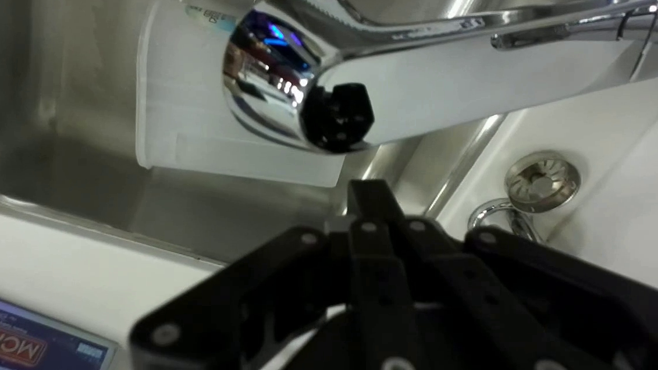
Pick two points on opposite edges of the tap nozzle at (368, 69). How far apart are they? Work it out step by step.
Real size ≈ 14.5 cm
Opposite edges: (223, 68), (600, 72)
Size in the image = √((600 − 223)² + (72 − 68)²) = 377 px
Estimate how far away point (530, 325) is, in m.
0.078
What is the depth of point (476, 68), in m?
0.142
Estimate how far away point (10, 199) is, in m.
0.398
